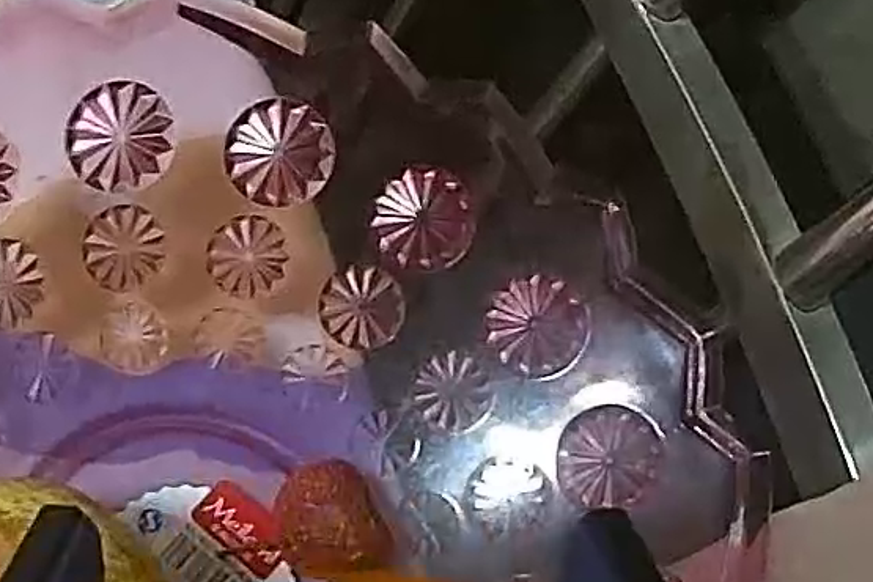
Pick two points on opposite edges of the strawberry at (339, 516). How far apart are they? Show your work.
Real span ≈ 2.6 cm
Edge pixels: (280, 529), (380, 508)
Span in the image = √((380 − 280)² + (529 − 508)²) = 102 px
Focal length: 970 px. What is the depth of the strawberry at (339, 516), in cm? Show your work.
Distance = focal length × real span ÷ span in the image = 970 × 2.6 ÷ 102 = 24.7 cm
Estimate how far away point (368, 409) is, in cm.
27.5
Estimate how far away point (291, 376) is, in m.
0.275
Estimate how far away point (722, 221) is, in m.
0.302
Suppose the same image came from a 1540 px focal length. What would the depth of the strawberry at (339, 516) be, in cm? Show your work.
Distance = focal length × real span ÷ span in the image = 1540 × 2.6 ÷ 102 = 39.3 cm
